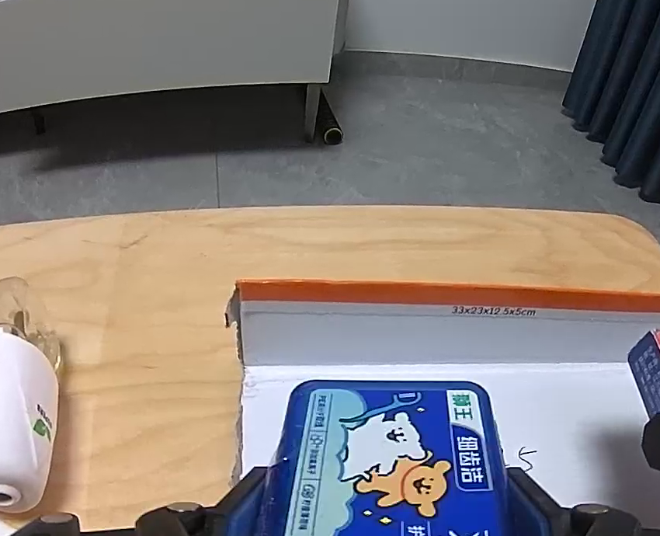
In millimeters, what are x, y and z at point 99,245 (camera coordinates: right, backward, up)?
(-135, -321, 16)

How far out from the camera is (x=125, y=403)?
9.44 inches

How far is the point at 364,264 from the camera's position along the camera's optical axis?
12.60 inches

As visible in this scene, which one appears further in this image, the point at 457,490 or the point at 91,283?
the point at 91,283

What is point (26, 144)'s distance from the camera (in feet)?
3.76

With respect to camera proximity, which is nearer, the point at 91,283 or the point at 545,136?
the point at 91,283

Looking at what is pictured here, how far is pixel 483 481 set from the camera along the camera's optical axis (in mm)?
125

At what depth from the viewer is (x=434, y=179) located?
44.99 inches

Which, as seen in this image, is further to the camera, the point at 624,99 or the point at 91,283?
the point at 624,99

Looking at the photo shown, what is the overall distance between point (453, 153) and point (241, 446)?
3.625 feet

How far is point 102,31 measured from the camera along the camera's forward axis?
2.764ft

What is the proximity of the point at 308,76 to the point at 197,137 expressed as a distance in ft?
1.03

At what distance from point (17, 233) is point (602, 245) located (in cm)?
37.9

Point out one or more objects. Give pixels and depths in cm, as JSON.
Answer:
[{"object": "orange-rimmed cardboard tray", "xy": [469, 292], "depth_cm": 23.9}, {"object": "wooden table", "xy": [143, 261], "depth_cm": 31.1}, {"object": "blue dental floss pick box", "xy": [391, 509], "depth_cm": 11.9}]

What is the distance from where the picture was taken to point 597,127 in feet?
4.40

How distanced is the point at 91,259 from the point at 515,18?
1.46m

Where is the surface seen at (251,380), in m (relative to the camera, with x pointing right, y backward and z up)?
(-0.035, -0.250, -0.049)

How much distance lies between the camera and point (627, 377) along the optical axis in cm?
26.6
